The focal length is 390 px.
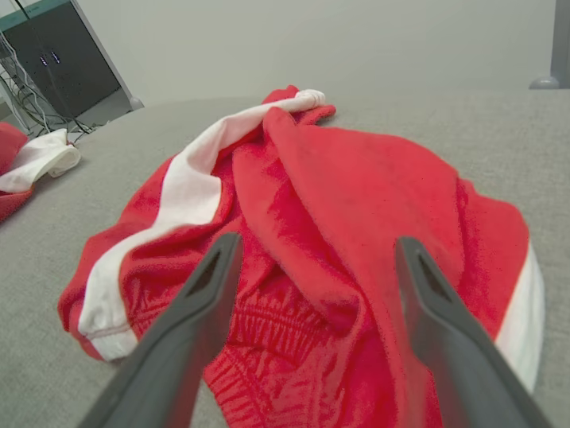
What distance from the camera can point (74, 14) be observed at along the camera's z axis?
5.623 feet

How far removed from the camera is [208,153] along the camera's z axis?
0.268 m

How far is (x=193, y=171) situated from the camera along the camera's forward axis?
253mm

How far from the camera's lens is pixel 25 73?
1630 millimetres

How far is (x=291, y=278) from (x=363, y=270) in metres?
0.033

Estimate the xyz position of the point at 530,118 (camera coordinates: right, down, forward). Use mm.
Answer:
(167, -65, 250)

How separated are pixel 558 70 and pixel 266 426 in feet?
1.908

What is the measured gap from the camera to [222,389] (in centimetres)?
15.8

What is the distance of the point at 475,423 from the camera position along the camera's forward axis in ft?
0.195

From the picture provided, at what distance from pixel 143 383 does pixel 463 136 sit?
0.249 metres

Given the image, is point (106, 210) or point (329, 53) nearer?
point (106, 210)

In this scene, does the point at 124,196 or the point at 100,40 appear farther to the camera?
the point at 100,40

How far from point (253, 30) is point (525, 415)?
2.540 ft

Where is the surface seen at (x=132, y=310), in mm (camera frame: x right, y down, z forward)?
(-65, 42, 173)

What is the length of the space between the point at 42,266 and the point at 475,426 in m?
0.313

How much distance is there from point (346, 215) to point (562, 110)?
194mm

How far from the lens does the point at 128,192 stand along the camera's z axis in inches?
13.89

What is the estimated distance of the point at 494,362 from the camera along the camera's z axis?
0.066 metres

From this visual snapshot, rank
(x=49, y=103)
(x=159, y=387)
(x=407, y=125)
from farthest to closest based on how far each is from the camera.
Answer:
1. (x=49, y=103)
2. (x=407, y=125)
3. (x=159, y=387)

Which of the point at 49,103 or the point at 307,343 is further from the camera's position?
the point at 49,103

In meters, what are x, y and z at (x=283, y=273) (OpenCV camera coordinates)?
(-0.001, 0.027, 0.181)

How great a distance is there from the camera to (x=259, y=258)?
0.186m

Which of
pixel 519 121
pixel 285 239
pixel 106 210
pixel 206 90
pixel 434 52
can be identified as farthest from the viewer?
pixel 206 90
